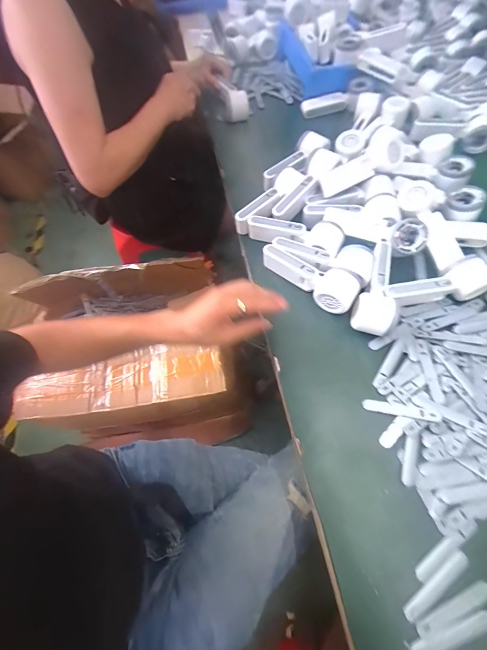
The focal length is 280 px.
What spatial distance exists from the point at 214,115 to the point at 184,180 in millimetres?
168

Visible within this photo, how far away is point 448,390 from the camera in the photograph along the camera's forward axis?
15.76 inches

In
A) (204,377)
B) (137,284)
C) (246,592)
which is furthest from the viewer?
(137,284)

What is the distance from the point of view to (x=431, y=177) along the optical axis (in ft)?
1.85

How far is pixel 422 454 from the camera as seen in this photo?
369 millimetres

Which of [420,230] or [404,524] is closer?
[404,524]

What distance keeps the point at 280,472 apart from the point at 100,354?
0.36 metres

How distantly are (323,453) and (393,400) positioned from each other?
126mm

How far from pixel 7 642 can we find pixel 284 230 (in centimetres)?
79.9

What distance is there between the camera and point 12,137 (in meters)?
1.15

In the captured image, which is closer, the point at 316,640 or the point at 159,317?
the point at 159,317

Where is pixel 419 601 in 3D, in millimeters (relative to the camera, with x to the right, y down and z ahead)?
(194, 304, 314)

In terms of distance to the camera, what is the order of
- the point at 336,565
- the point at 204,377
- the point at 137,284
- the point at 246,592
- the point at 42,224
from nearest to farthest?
the point at 336,565 → the point at 246,592 → the point at 204,377 → the point at 137,284 → the point at 42,224

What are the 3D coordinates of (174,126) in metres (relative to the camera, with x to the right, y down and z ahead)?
(-0.145, -0.415, 0.597)

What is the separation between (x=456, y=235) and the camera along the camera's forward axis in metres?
0.49

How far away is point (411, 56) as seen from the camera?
0.76 metres

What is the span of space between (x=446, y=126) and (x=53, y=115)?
2.773 ft

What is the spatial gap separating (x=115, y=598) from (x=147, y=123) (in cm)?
87.9

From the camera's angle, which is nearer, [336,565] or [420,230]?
[336,565]

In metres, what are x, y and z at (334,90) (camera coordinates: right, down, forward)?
(0.221, -0.571, 0.693)

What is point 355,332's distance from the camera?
458 millimetres

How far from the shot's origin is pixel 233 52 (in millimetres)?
785

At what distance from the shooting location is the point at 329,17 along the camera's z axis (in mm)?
687
